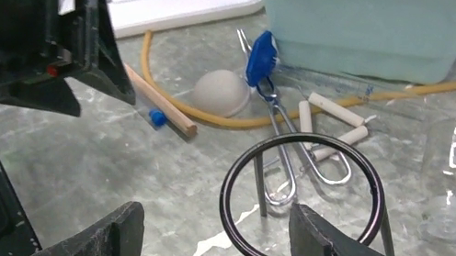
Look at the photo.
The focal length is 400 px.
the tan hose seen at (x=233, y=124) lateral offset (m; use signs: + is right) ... 0.007
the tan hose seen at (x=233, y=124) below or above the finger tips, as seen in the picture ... above
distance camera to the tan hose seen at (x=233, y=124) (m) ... 0.397
